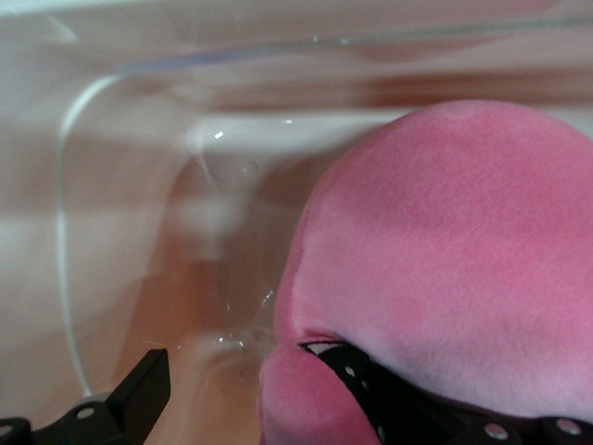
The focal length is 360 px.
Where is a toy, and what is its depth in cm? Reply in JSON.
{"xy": [441, 257], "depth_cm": 11.6}
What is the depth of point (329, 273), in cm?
12.7
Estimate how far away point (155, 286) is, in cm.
20.9
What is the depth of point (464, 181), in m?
0.12
